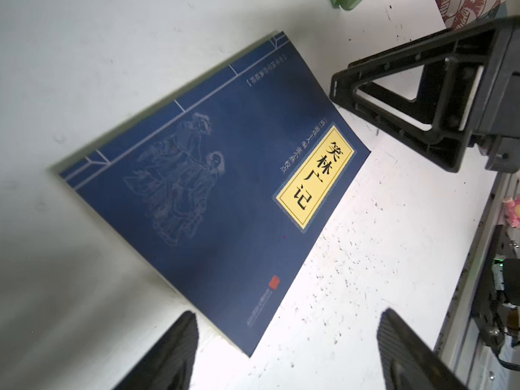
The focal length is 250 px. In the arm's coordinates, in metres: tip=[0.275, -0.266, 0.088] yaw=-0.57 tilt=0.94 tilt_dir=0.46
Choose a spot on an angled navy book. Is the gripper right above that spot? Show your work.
Angled navy book: pixel (220, 184)
Spot straight below the gripper: (226, 300)
Offset right in the image ~ -0.009 m
Offset up in the image ~ 0.063 m
Image right, in the arm's axes = (cos(yaw), sin(yaw)) = (cos(-0.57), sin(-0.57)) = (0.842, -0.540)
Image up, in the arm's axes = (-sin(yaw), cos(yaw)) = (0.540, 0.842)
Move = offset right * image right + offset up * image up = -0.009 * (0.842, -0.540) + 0.063 * (0.540, 0.842) = (0.026, 0.058) m
New position = tip + move = (0.275, -0.266) + (0.026, 0.058) = (0.301, -0.208) m
Distance to move = sqrt(0.026**2 + 0.058**2) = 0.064 m
Lined up (within 0.02 m)? 0.064 >= 0.02, so no
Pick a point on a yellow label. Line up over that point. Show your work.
Yellow label: pixel (302, 195)
Spot straight below the gripper: (226, 300)
Offset right in the image ~ 0.055 m
Offset up in the image ~ 0.065 m
Image right, in the arm's axes = (cos(yaw), sin(yaw)) = (cos(-0.57), sin(-0.57)) = (0.842, -0.540)
Image up, in the arm's axes = (-sin(yaw), cos(yaw)) = (0.540, 0.842)
Move = offset right * image right + offset up * image up = 0.055 * (0.842, -0.540) + 0.065 * (0.540, 0.842) = (0.081, 0.025) m
New position = tip + move = (0.275, -0.266) + (0.081, 0.025) = (0.356, -0.241) m
Distance to move = sqrt(0.081**2 + 0.025**2) = 0.085 m
Already lined up (within 0.02 m)? 0.085 >= 0.02, so no
